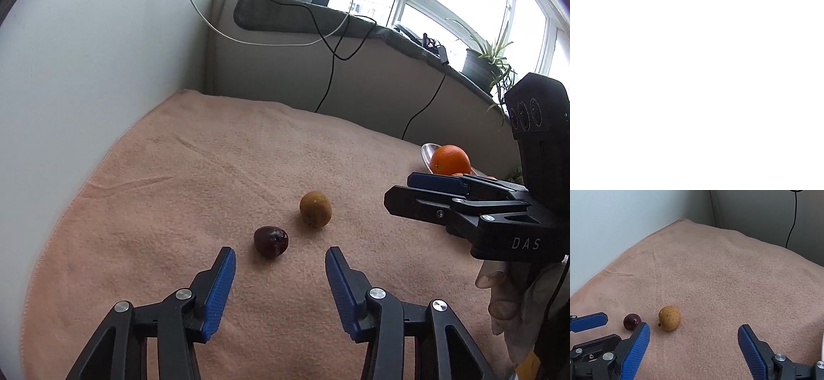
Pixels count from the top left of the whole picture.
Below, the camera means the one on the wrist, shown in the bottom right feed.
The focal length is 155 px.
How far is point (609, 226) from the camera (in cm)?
27.6
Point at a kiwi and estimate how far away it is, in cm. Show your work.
Location: (669, 317)
Edges: (669, 305), (669, 332)
Size in the image = 332 − 305 = 27 px
Physical size ≈ 3.2 cm
Distance = focal length × physical size ÷ size in the image = 155 × 3.2 ÷ 27 = 18.4 cm
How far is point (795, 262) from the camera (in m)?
0.208
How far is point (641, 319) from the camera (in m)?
0.203
